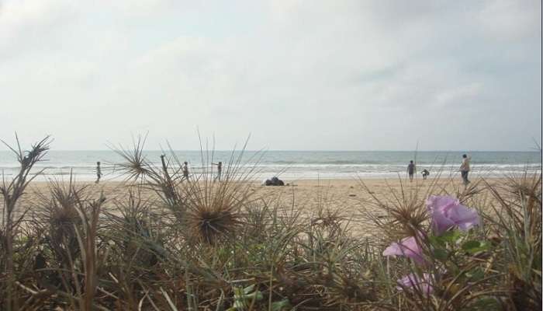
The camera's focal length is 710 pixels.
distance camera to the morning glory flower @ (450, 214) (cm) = 74.5
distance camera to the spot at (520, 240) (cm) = 77.1
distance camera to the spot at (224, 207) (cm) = 89.5
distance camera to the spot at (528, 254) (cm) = 74.3
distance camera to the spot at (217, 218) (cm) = 88.8
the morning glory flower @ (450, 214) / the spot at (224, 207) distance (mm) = 290
